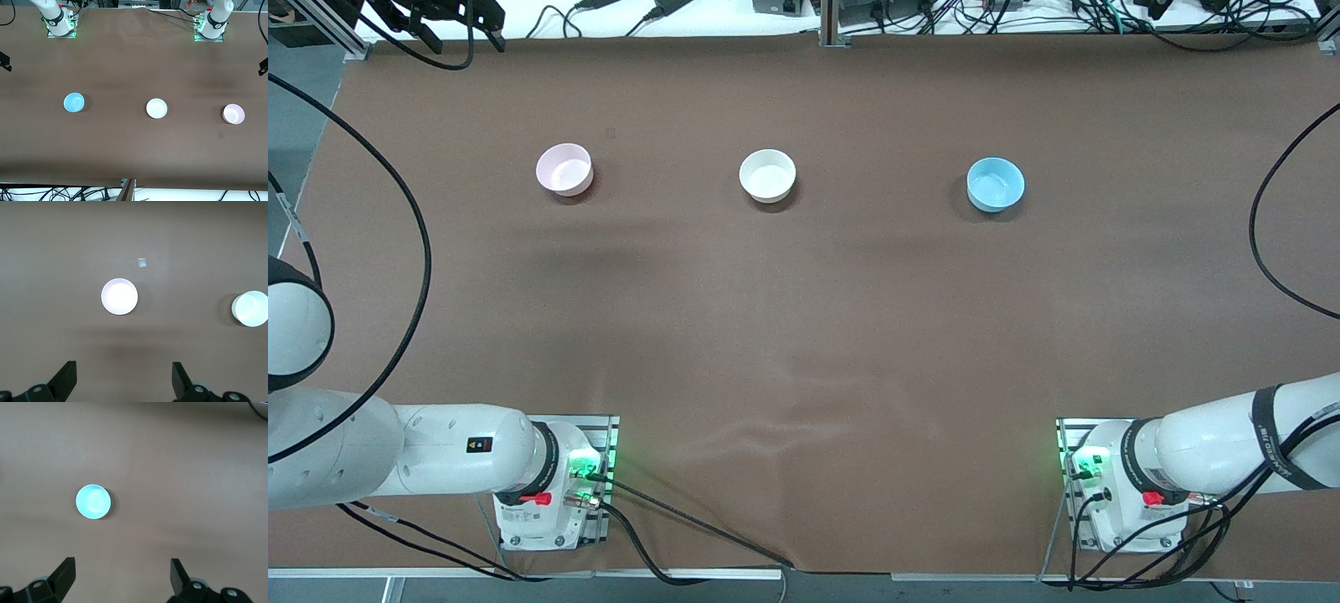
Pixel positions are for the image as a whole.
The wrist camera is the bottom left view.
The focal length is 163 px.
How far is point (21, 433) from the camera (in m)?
0.572
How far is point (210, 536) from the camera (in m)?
0.604
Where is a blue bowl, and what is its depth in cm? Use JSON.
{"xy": [93, 501], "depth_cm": 59.5}
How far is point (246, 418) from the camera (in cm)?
55.2
